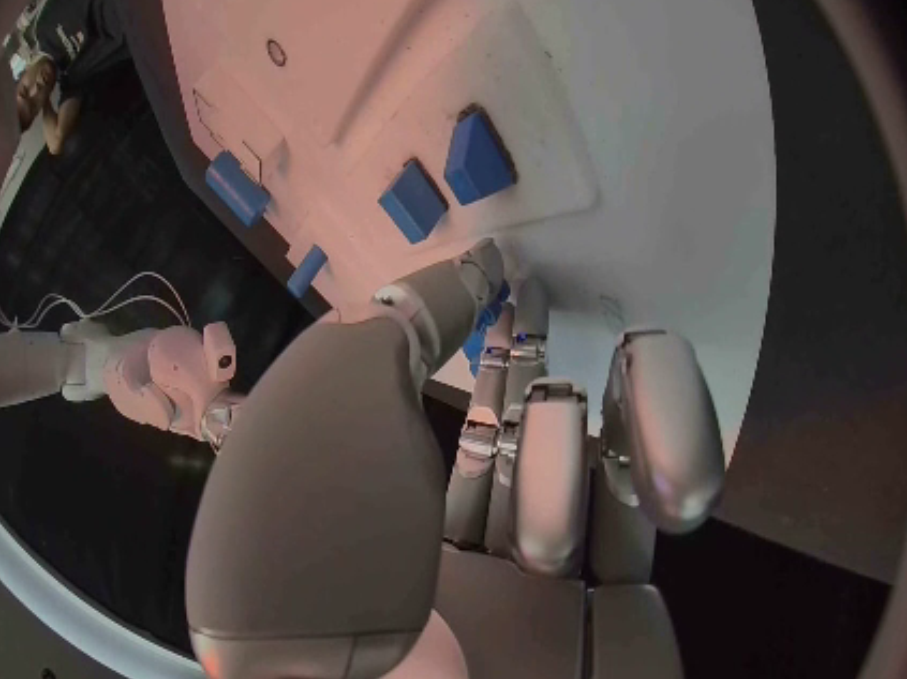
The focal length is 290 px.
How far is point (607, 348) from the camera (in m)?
0.126
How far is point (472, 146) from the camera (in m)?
0.075
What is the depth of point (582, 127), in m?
0.062
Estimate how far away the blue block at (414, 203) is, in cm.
10.0
